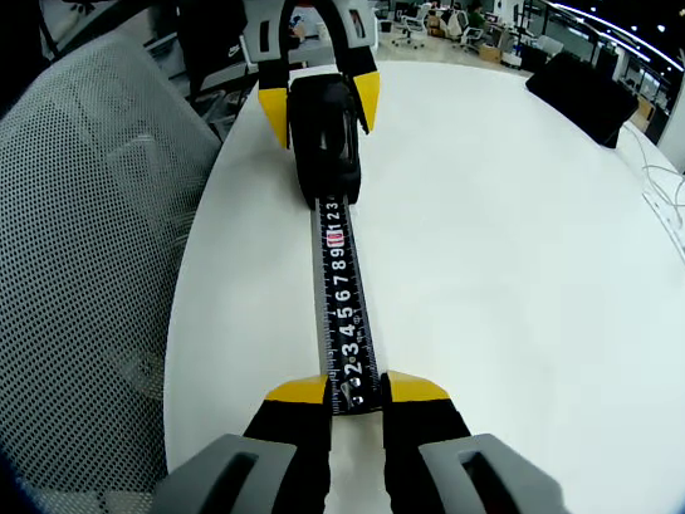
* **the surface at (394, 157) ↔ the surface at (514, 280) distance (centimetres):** 14.9
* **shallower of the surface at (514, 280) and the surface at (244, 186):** surface at (514, 280)
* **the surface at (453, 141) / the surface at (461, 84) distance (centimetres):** 22.7
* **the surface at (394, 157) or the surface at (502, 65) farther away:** surface at (502, 65)
